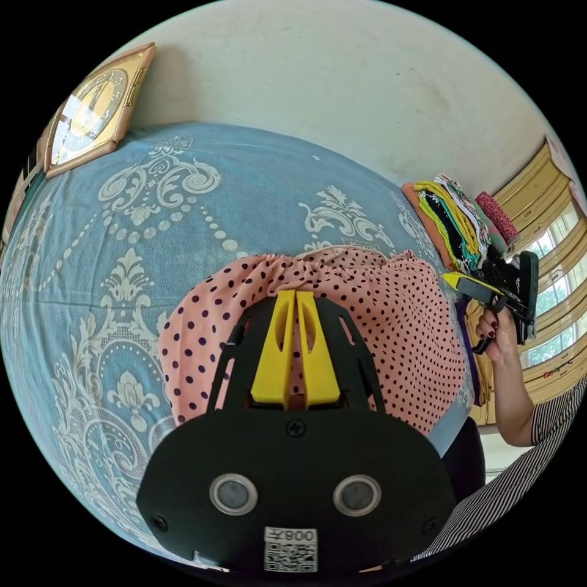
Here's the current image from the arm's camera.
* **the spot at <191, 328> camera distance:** 16.0 cm.
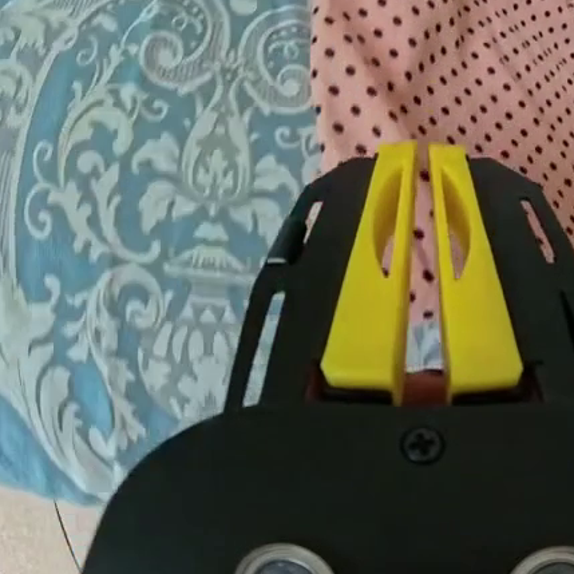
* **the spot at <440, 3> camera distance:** 22.7 cm.
